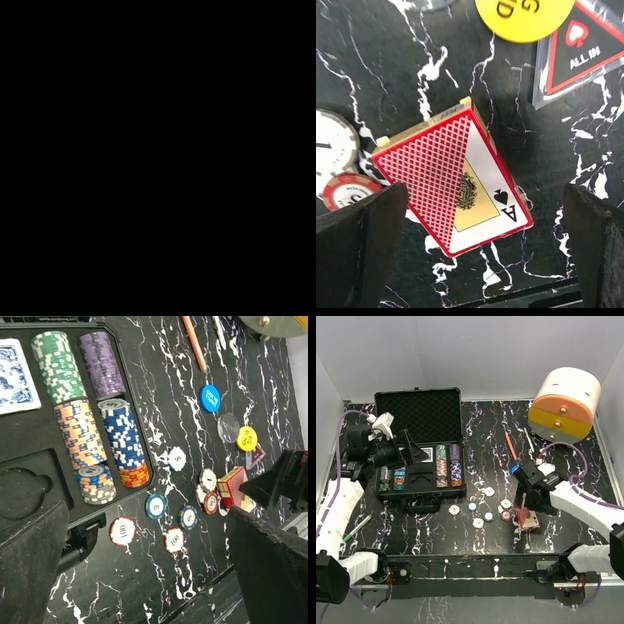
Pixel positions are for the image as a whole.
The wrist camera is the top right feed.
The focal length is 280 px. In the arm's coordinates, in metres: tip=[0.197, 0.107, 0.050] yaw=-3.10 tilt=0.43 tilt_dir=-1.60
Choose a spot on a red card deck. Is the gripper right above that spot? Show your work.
Red card deck: at (451, 186)
Spot straight below the gripper: (483, 173)
Error right in the picture ≈ -0.020 m
Error up in the picture ≈ -0.008 m
Picture right, in the arm's axes = (cos(yaw), sin(yaw)) = (cos(-3.10), sin(-3.10)) = (-0.999, -0.042)
Picture up, in the arm's axes = (-sin(yaw), cos(yaw)) = (0.042, -0.999)
Move = error right * picture right + error up * picture up = -0.020 * (-0.999, -0.042) + (-0.008) * (0.042, -0.999) = (0.020, 0.009) m
Target = tip + move = (0.197, 0.107) + (0.020, 0.009) = (0.217, 0.116) m
Length of the move = sqrt(0.020^2 + 0.009^2) = 0.022 m
Lined up (within 0.02 m)? 0.022 >= 0.02, so no
